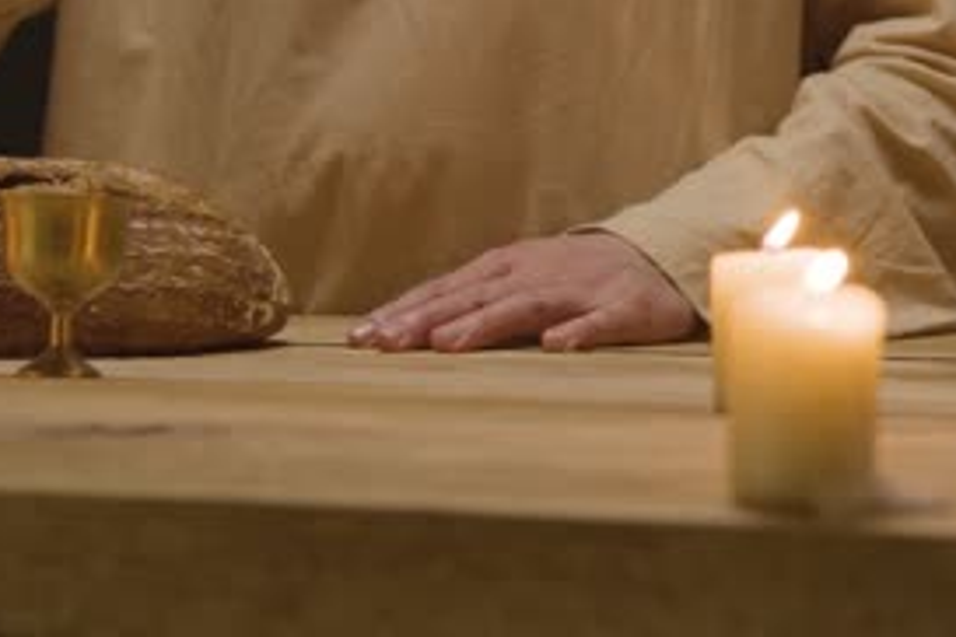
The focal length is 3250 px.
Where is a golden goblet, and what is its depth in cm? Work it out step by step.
Location: (61, 260)
Edges: (61, 376), (64, 187)
Apparent size = sqrt((64 - 61)**2 + (376 - 187)**2) = 189 px
Real size ~ 8.3 cm
Depth = focal length * real size / apparent size = 3250 * 8.3 / 189 = 142.7 cm
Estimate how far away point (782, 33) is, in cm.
210.2
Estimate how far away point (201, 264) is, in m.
1.570
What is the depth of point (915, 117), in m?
1.905
